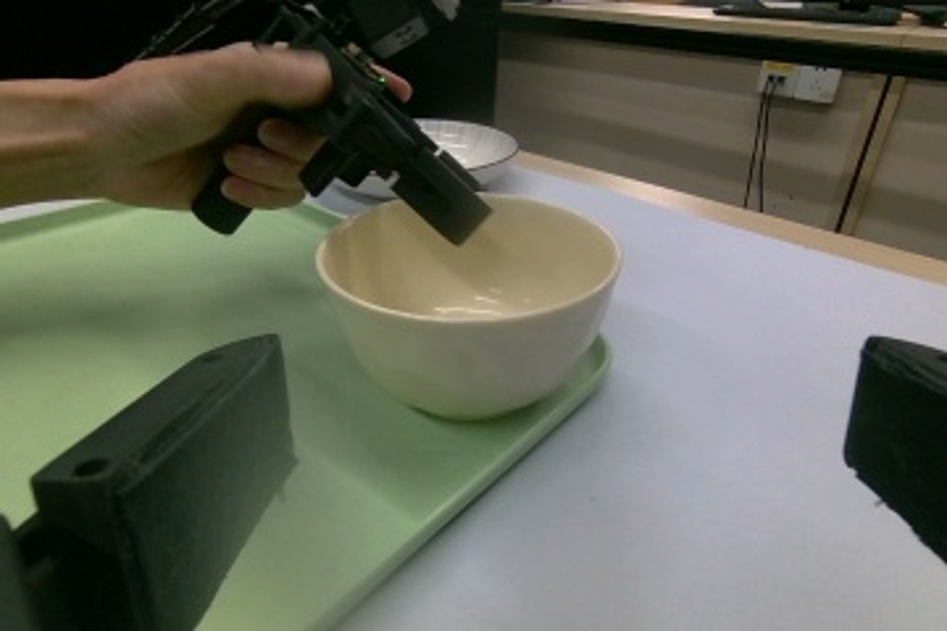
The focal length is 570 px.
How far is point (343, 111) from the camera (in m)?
0.238
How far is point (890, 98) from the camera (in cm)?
125.1
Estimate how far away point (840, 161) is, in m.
1.354
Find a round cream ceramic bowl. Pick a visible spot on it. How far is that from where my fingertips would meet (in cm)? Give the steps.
Where the fingertips would meet: at (559, 348), depth ≈ 11.2 cm
Round cream ceramic bowl: at (472, 301), depth ≈ 29.4 cm
Forward = object depth - fingertip depth = 29.4 - 11.2 = 18.2 cm
Right of the fingertips ≈ -3.1 cm
Down from the fingertips ≈ -1.4 cm
Total distance = √(forward² + right² + down²) = √(18.2² + (-3.1)² + (-1.4)²) = 18.5 cm
